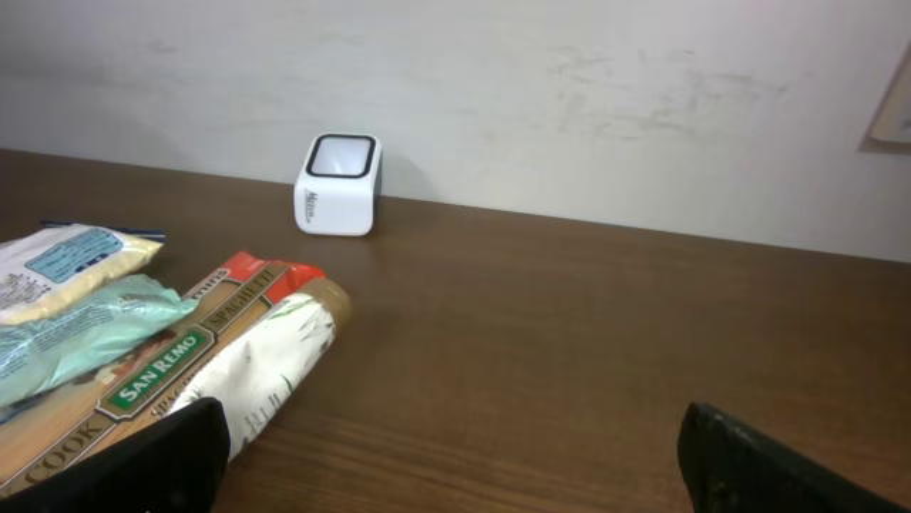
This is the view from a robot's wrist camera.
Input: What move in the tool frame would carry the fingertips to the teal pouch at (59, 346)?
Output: 0.239 m left, 0.095 m down and 0.155 m forward
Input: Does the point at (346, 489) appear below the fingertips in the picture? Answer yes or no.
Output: yes
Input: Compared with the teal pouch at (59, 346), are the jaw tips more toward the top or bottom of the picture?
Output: bottom
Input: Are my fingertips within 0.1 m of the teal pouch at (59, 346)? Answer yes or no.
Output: no
